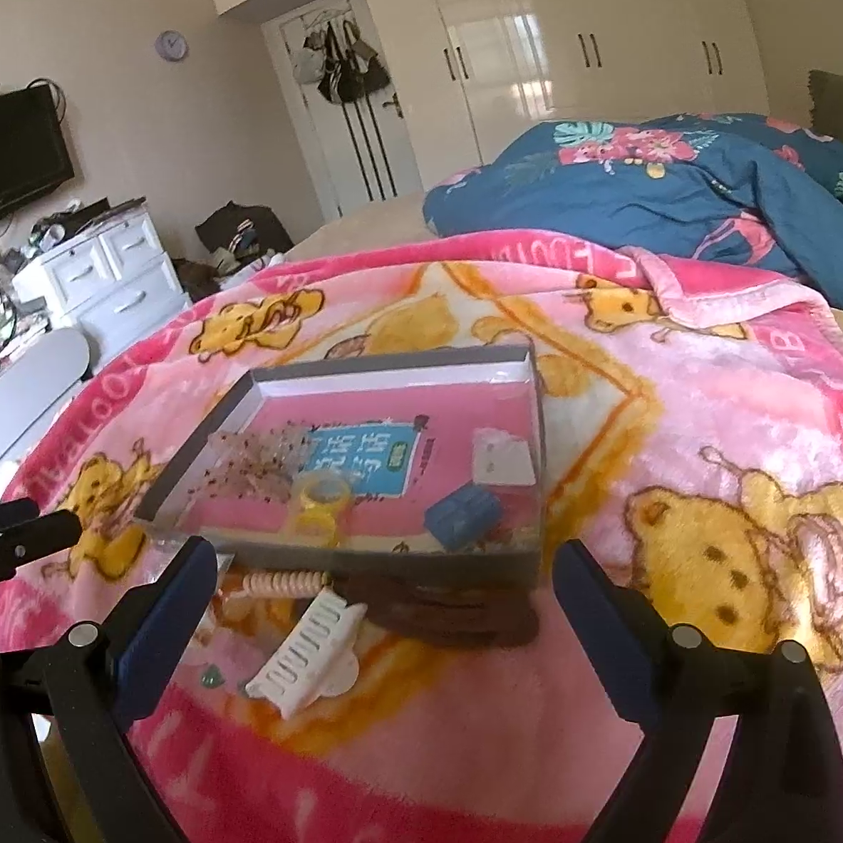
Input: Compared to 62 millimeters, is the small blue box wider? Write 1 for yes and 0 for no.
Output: 0
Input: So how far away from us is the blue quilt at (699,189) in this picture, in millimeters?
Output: around 433 millimeters
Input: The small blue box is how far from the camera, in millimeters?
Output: around 258 millimeters
